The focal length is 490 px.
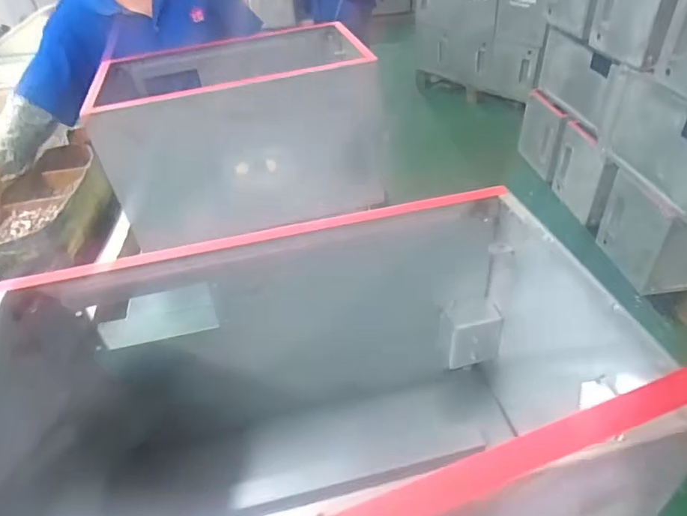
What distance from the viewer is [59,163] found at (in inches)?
48.99

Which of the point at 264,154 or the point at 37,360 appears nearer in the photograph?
the point at 37,360

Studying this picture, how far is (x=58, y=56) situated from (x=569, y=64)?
1.793 m

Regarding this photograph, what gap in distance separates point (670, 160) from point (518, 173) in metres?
0.899

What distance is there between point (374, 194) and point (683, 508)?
1068 mm

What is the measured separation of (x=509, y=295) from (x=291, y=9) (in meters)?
2.234

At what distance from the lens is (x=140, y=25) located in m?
1.106

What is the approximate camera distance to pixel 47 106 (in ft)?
3.725

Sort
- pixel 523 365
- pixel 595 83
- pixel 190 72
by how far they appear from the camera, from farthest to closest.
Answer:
pixel 595 83
pixel 190 72
pixel 523 365

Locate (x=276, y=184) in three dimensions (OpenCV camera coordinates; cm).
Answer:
(-13.7, -15.0, 99.7)

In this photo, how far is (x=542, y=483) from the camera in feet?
1.002

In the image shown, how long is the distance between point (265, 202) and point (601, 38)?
53.95 inches

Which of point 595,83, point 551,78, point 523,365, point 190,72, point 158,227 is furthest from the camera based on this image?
point 551,78

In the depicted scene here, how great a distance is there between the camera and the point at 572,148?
6.416 feet

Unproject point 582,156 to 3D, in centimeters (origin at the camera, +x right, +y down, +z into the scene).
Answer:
(92.1, -39.1, 189.0)

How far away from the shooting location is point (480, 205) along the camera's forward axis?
55.4cm

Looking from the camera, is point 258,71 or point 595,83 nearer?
point 258,71

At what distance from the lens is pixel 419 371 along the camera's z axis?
0.735 m

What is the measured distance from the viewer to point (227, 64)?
112.5 centimetres

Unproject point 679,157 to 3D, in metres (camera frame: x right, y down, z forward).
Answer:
(0.965, -0.289, 1.410)

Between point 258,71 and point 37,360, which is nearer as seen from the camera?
point 37,360

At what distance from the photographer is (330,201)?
3.353 feet

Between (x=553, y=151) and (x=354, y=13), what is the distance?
1259mm
